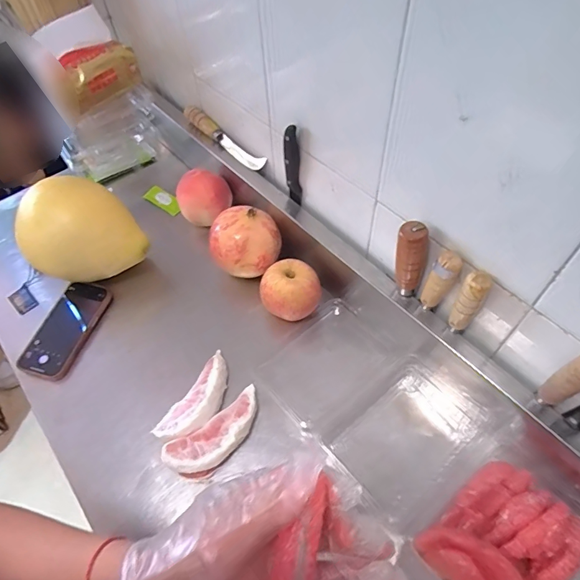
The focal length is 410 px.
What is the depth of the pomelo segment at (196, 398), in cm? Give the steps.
Opposite edges: (223, 356), (158, 437)
Real size ≈ 13.2 cm
Size in pixels = √((223 - 158)² + (437 - 356)²) = 104 px
Distance = focal length · real size / size in pixels = 410 · 13.2 / 104 = 52.0 cm
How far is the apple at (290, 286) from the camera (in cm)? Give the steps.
Opposite edges: (291, 258), (291, 322)
Real size ≈ 9.1 cm
Size in pixels = 322 - 258 = 64 px
Distance = focal length · real size / size in pixels = 410 · 9.1 / 64 = 58.3 cm
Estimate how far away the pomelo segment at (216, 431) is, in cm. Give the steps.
Opposite edges: (163, 463), (256, 398)
Real size ≈ 13.6 cm
Size in pixels = √((256 - 163)² + (463 - 398)²) = 113 px
Distance = focal length · real size / size in pixels = 410 · 13.6 / 113 = 49.3 cm
